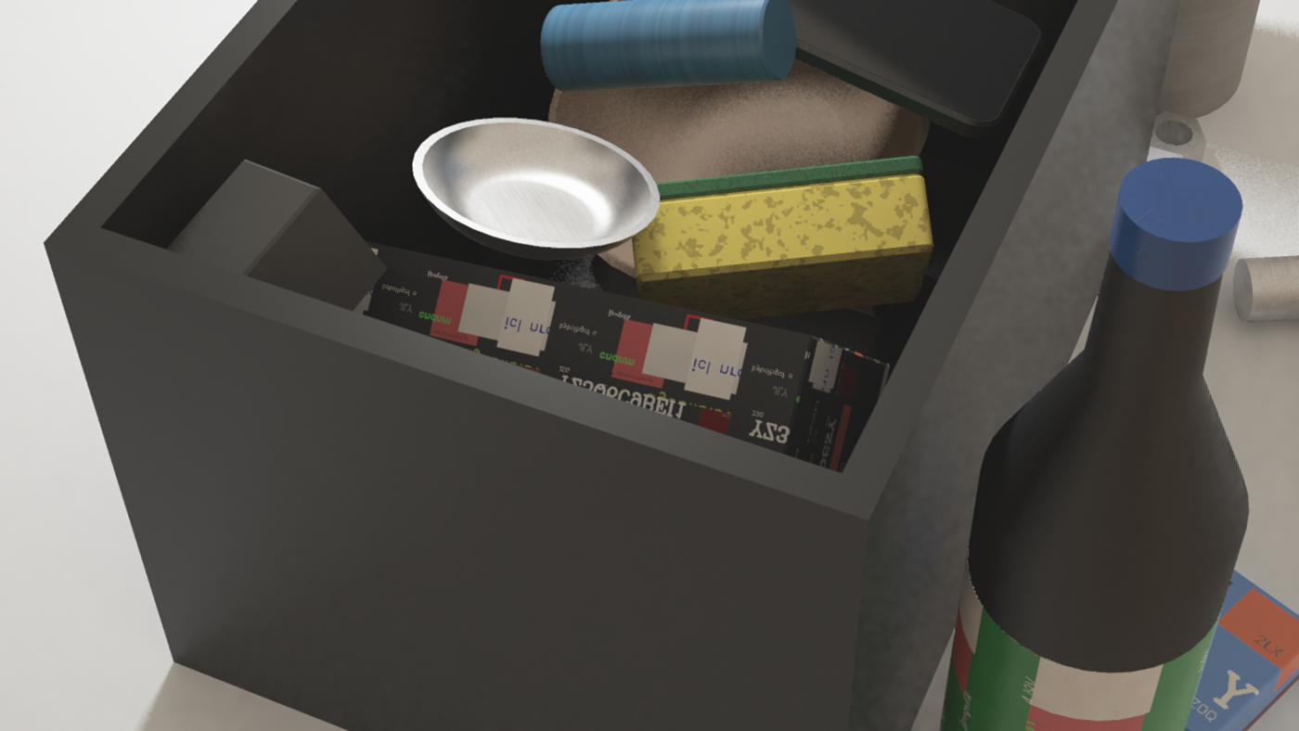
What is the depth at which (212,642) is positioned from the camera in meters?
0.789

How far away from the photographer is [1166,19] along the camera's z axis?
2.827ft

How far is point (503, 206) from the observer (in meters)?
0.742

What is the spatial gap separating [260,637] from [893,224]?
0.264 meters

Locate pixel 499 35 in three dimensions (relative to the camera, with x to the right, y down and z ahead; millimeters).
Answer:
(-61, -134, 890)

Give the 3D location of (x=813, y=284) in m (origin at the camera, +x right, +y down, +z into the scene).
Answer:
(0.058, -0.029, 0.772)

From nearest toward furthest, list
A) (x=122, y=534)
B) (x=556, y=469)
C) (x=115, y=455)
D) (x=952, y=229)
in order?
(x=556, y=469)
(x=115, y=455)
(x=122, y=534)
(x=952, y=229)

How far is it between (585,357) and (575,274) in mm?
263

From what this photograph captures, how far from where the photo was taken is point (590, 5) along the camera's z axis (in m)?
0.810

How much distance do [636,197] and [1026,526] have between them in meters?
0.205

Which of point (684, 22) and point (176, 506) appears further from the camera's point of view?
point (684, 22)

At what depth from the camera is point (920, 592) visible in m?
0.708

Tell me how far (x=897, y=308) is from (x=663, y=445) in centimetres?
34.8

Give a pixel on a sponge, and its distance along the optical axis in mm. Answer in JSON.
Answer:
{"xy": [788, 240], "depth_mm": 747}

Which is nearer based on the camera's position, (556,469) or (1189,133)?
(556,469)

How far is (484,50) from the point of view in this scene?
0.880m

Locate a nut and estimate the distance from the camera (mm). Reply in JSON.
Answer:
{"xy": [1178, 135], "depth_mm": 990}

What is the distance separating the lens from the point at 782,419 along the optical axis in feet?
2.140

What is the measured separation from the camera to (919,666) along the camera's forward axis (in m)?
0.761
